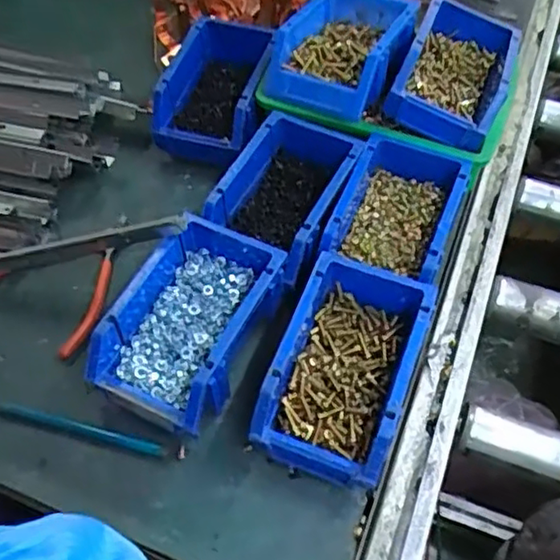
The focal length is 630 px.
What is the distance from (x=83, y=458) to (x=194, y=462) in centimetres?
8.7

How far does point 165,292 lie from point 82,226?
15.3 cm

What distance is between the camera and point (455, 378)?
22.08 inches

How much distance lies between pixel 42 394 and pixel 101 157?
271mm

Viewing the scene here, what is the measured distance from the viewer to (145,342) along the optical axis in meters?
0.52

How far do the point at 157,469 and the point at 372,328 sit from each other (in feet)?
0.69

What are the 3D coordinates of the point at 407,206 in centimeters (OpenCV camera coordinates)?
(12.2, -7.1, 60.0)

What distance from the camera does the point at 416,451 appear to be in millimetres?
525

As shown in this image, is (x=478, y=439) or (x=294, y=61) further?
(x=294, y=61)

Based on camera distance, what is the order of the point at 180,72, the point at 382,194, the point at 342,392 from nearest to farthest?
1. the point at 342,392
2. the point at 382,194
3. the point at 180,72

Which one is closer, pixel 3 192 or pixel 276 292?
pixel 276 292

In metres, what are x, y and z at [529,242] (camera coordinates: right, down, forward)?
(0.592, -0.090, 1.487)

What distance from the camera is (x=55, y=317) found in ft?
1.93

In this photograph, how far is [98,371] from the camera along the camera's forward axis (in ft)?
1.67

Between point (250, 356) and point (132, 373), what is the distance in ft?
0.33

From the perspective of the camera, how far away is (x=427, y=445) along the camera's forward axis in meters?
0.53

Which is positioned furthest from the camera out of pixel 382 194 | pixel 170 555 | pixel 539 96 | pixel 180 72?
pixel 539 96

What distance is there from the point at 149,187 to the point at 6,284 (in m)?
0.18

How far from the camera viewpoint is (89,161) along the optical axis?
0.66 metres

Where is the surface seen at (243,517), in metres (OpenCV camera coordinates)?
(-0.027, 0.179, 0.478)

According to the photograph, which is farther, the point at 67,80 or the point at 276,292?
the point at 67,80

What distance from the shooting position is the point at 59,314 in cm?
60.8

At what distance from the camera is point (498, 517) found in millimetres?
1104
